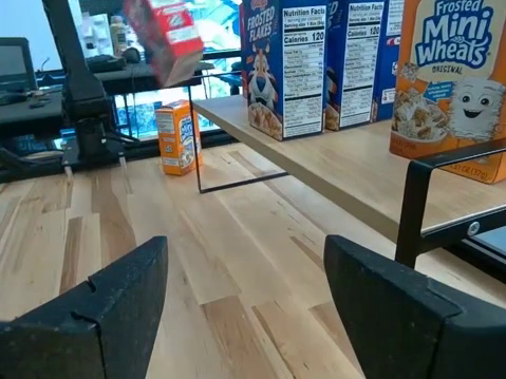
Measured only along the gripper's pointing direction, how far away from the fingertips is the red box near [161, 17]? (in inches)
13.1 inches.

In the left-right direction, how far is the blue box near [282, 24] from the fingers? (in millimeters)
Right by 37 millimeters.

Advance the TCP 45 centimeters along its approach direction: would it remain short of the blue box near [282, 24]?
No.

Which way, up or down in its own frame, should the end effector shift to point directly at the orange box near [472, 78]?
Up.

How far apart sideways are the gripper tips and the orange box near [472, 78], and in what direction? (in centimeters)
Right by 12.7 centimeters.

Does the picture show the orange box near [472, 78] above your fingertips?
Yes.

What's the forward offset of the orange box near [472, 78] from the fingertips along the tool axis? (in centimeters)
9.6 centimeters.

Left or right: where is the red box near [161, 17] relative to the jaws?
Left.

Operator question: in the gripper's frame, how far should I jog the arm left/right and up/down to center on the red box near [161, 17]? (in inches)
Left by 2.9 inches, up by 4.1 inches.

